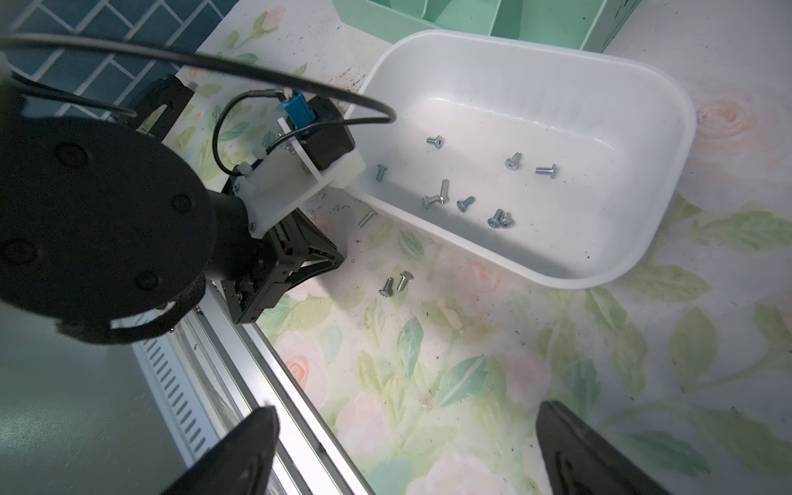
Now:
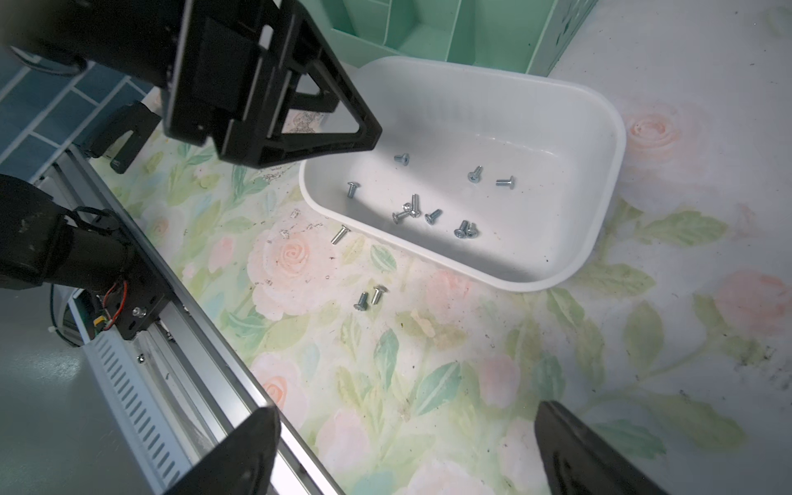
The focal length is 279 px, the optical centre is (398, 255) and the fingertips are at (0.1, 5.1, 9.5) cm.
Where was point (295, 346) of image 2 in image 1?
[318, 327]
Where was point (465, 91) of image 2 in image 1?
[509, 69]
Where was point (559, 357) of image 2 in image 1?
[595, 361]
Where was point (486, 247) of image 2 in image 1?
[521, 239]
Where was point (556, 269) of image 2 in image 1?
[600, 268]
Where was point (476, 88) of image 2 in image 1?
[522, 66]
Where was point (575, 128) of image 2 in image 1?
[632, 112]
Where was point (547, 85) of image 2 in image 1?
[604, 62]
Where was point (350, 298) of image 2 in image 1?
[375, 283]
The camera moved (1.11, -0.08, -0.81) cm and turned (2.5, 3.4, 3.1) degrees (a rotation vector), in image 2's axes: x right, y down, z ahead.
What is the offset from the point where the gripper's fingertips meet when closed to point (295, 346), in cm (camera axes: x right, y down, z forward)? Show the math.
Same point in image 1: (318, 327)
Lens distortion: small
With the camera's turn undone = (318, 327) rotated by (-2.5, -3.4, -3.1) degrees = (303, 346)
Parallax in x = 303 - 295 = 8 px, too small to triangulate
Depth by eye: about 28.2 cm
Right of the camera: about -10.4 cm
Down from the camera: about 8.6 cm
From the fingertips = (right, down, depth) - fingertips = (-10.4, 8.6, 28.2) - (0.1, 5.1, 9.5) = (-10.5, 3.5, 18.7) cm
Between the fingers? no
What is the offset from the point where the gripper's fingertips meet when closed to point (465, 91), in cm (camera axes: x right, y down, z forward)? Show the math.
Same point in image 1: (509, 69)
Lens distortion: small, but non-square pixels can throw off triangulation
Depth by eye: about 26.4 cm
Right of the camera: about 6.3 cm
Down from the camera: about -14.5 cm
From the fingertips = (right, down, depth) - fingertips = (6.3, -14.5, 26.4) - (0.1, 5.1, 9.5) = (6.2, -19.6, 16.9) cm
Between the fingers? no
